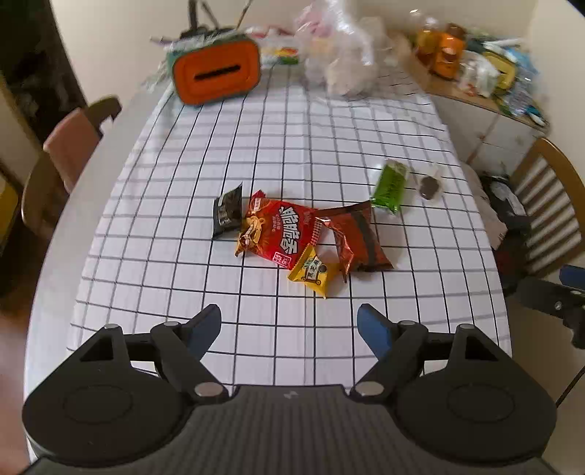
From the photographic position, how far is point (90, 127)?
551mm

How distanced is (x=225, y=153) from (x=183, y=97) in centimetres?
18.0

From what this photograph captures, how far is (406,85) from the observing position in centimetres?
61.6

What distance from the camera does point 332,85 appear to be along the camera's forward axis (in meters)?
0.54

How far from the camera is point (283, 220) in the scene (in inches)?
14.07

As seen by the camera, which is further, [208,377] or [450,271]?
[450,271]

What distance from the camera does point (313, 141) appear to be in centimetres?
48.2

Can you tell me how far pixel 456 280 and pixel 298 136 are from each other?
1.214ft

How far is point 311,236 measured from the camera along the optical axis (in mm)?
368

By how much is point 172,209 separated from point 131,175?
0.13 meters

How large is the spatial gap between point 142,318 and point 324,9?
2.009ft

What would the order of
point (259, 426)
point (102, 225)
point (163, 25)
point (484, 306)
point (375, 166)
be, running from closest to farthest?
point (259, 426) → point (484, 306) → point (102, 225) → point (375, 166) → point (163, 25)

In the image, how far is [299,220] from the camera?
1.194ft

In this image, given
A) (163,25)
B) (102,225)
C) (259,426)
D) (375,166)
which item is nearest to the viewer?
(259,426)

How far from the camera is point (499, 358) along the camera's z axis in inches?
2.43

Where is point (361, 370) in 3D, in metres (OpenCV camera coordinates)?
(0.085, 0.153, 0.298)

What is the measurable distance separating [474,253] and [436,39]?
0.65 m

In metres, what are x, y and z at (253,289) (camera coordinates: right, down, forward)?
(-0.046, 0.059, 0.344)

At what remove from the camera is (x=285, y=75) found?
1.997ft

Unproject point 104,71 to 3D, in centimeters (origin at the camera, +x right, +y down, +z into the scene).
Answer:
(-73.9, -68.7, 74.0)

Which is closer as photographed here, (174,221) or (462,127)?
(174,221)

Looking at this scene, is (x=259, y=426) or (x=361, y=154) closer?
(x=259, y=426)

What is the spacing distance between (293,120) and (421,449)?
55.3 cm
